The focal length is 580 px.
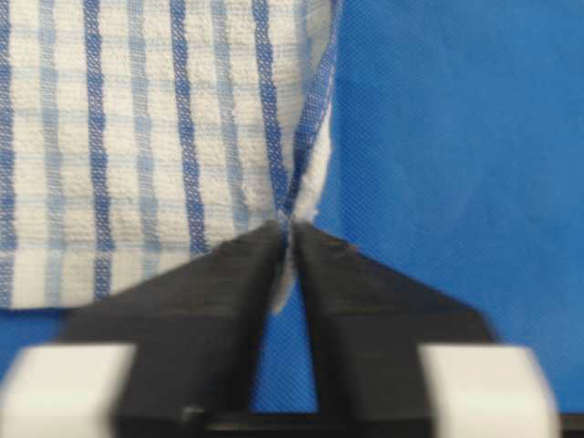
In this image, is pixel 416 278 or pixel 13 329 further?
pixel 13 329

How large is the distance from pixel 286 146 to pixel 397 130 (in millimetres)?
40

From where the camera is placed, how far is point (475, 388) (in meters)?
0.088

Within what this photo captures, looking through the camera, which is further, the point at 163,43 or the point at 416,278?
the point at 163,43

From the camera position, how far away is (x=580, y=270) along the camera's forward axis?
209 mm

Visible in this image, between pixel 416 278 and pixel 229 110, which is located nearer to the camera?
pixel 416 278

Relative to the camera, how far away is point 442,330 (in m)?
0.090

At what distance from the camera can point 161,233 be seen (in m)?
0.181

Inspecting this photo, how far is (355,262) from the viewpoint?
12.0 centimetres

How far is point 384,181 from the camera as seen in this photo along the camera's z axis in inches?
7.76

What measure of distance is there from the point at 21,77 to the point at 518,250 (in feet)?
0.576

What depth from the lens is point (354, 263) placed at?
0.119m

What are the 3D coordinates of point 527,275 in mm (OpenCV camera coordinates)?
(87, 21, 204)

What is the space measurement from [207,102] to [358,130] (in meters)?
0.051

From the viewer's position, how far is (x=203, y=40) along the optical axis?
0.192 m

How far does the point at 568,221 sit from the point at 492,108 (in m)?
0.050

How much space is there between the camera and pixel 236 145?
0.621 ft

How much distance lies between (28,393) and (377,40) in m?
0.162

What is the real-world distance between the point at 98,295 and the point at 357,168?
0.373ft

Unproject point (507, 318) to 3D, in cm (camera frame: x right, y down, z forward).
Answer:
(3.6, 1.6, 9.1)

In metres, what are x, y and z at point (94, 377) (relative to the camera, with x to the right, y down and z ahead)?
(-0.029, 0.025, 0.090)
